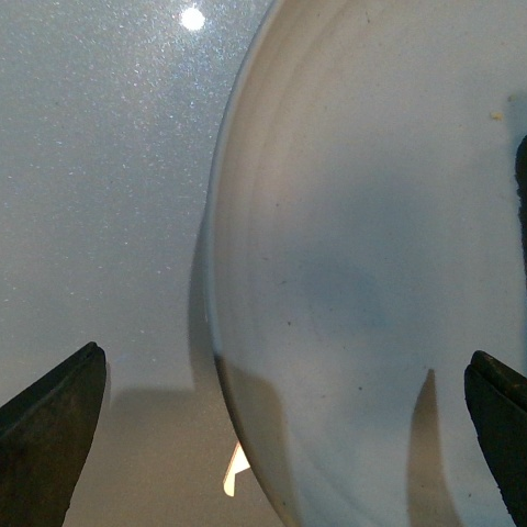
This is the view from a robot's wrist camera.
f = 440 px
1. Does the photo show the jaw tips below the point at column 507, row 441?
no
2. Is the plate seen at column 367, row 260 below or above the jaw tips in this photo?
above
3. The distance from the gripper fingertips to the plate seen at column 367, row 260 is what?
3.6 cm
